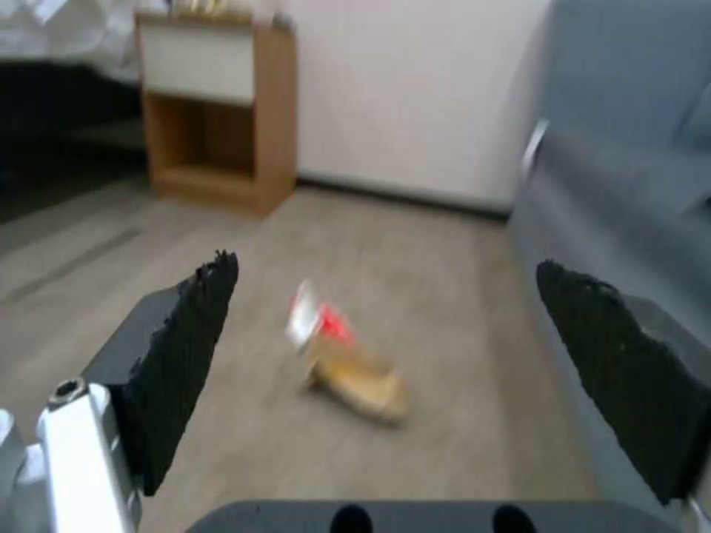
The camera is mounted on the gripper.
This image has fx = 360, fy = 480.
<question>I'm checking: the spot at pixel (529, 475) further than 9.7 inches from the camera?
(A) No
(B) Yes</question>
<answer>B</answer>
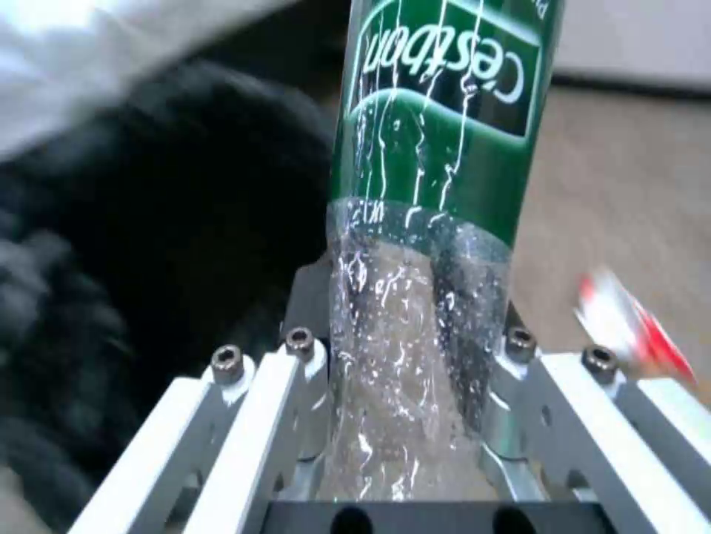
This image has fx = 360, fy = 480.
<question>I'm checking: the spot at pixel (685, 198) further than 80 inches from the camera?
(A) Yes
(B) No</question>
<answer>B</answer>
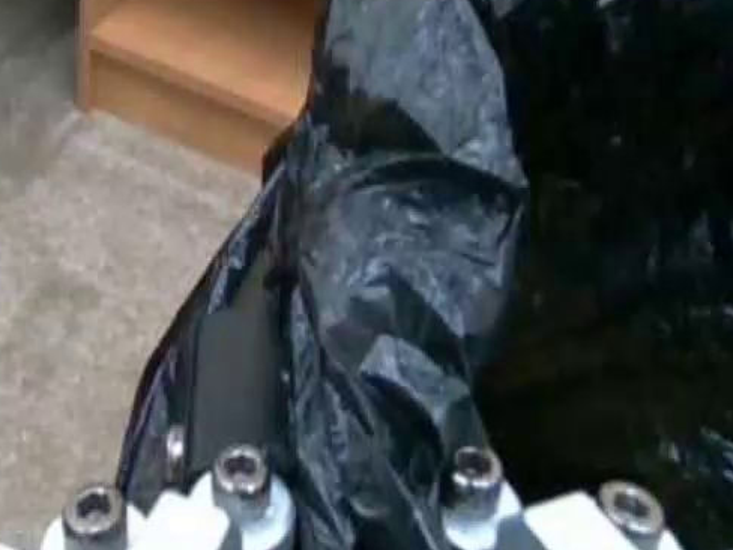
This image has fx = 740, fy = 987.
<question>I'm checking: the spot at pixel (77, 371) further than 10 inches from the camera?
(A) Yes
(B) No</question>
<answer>A</answer>
